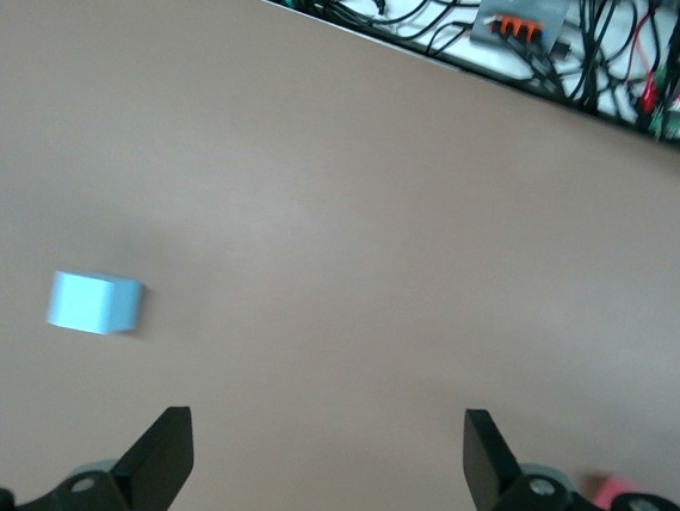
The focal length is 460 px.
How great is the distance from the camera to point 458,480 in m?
0.52

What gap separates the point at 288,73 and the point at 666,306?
517 millimetres

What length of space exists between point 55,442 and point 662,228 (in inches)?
30.34

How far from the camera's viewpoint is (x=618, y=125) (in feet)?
1.72

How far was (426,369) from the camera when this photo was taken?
53.2 centimetres

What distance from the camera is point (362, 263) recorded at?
21.46 inches

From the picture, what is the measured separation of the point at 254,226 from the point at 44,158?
0.944 ft

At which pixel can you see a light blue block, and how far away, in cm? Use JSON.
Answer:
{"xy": [94, 302], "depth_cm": 51.9}

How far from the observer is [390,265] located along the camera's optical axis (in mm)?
541

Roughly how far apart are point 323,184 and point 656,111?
0.38 meters

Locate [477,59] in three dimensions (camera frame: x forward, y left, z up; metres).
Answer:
(0.545, -0.164, 0.234)

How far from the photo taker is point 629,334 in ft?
1.67

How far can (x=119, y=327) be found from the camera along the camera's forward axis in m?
0.55

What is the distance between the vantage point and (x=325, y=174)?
554mm

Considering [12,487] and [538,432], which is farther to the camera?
[12,487]

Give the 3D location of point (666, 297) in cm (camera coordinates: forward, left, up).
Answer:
(50.5, -37.0, -4.8)

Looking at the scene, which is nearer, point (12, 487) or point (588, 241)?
point (588, 241)
